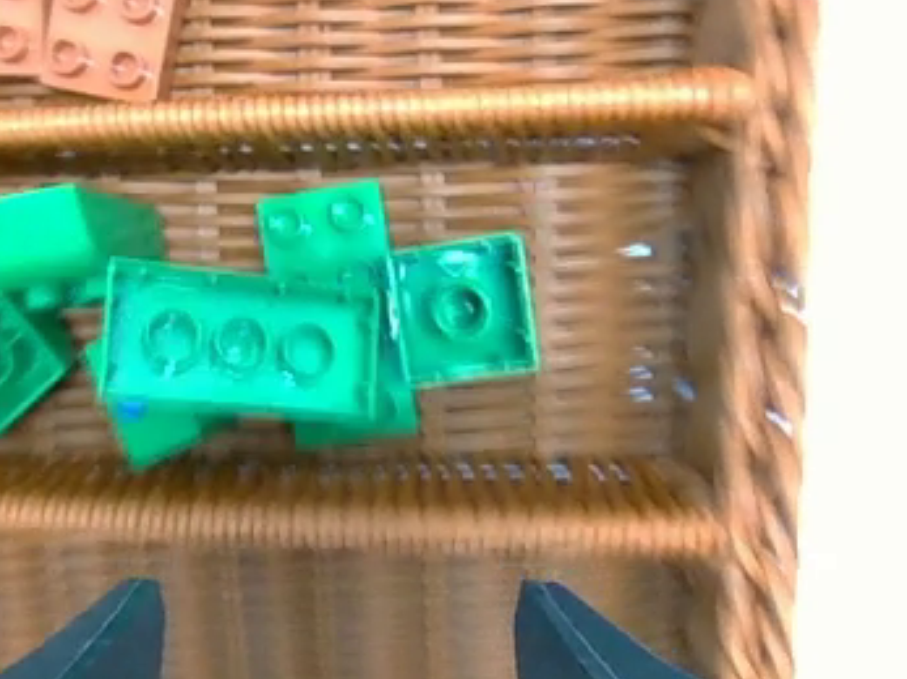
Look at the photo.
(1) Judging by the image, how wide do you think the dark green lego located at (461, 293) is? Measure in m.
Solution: Just about 0.031 meters.
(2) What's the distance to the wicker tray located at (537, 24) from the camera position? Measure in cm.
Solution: The wicker tray located at (537, 24) sits about 25.5 centimeters away.
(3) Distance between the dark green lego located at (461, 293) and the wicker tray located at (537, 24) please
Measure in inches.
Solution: My estimate is 2.8 inches.
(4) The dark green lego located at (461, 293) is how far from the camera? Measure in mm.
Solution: Estimated at 246 millimeters.
